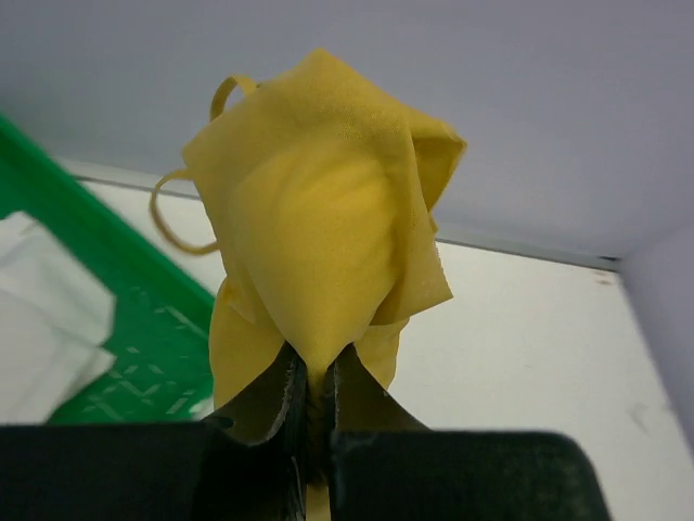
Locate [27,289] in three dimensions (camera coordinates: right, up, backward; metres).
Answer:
(-0.293, -0.023, -0.375)

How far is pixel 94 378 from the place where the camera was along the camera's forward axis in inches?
14.97

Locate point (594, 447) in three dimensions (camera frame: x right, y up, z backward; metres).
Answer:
(0.343, -0.261, -0.595)

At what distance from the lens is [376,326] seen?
0.136 meters

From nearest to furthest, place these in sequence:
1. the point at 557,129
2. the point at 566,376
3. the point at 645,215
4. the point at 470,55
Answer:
the point at 470,55 → the point at 557,129 → the point at 566,376 → the point at 645,215

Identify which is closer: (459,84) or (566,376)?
(459,84)

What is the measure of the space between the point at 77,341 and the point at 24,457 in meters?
0.406

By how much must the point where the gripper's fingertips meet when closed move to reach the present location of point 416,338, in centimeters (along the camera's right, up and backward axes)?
(9.1, -7.3, -41.1)

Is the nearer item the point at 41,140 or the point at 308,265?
the point at 308,265

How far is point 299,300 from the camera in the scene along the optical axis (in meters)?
0.108

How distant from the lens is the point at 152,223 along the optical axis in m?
0.486

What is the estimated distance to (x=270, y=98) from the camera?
116 mm

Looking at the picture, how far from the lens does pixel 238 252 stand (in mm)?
122

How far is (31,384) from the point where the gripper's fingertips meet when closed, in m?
0.312

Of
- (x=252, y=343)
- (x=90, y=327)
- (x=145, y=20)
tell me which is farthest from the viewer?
(x=90, y=327)

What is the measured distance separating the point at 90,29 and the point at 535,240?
69.5 cm

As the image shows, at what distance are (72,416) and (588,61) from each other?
1.958 ft

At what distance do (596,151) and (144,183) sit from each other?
0.583 metres

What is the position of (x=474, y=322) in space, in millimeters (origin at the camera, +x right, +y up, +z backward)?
(175, -85, -613)

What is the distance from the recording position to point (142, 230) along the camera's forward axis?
476mm

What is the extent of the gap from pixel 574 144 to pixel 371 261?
1.742ft

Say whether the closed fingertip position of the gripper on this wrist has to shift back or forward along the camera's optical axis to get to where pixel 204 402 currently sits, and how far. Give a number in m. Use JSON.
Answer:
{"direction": "forward", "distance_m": 0.254}

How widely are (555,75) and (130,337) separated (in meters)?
0.510

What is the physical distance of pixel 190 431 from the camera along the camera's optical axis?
3.3 centimetres

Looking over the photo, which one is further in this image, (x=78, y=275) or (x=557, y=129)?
(x=557, y=129)

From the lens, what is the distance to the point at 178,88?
0.415 metres

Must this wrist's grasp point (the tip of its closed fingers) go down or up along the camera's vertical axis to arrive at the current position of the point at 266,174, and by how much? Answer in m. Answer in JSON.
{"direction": "up", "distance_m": 0.049}
